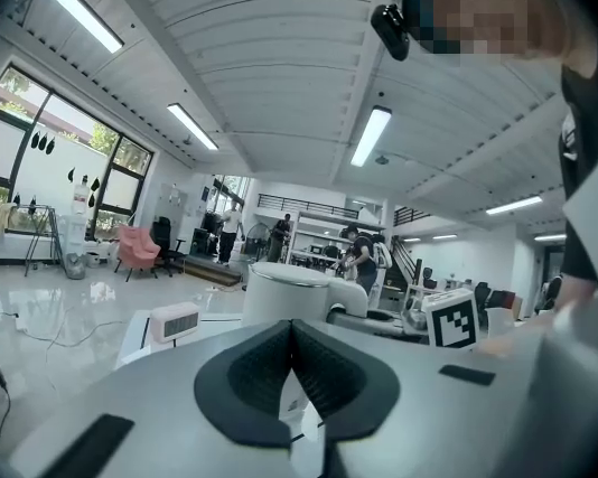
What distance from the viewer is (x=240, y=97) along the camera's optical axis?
180.5cm

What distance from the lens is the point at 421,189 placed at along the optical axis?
10.269 ft

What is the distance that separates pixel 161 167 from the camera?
3.063 meters

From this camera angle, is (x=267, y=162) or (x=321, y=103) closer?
(x=321, y=103)

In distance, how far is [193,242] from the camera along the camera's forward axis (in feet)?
13.642

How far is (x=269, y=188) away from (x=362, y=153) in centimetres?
327.4

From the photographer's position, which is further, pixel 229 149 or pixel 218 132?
pixel 229 149

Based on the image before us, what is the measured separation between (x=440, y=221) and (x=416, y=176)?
6.956ft

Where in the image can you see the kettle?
[288,293]

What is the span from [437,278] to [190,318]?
5.981 m

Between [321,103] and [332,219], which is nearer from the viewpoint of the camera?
[321,103]

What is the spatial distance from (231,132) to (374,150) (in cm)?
239.6

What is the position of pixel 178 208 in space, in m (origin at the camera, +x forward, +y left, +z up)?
(3.441, 2.843, 0.732)

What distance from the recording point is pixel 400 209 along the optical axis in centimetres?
530.5

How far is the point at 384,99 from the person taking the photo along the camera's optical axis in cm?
148.1

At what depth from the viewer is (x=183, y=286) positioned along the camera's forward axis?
2.519 metres

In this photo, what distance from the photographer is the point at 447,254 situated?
406.9 centimetres

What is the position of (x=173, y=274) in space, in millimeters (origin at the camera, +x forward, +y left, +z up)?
(2887, 2553, -729)
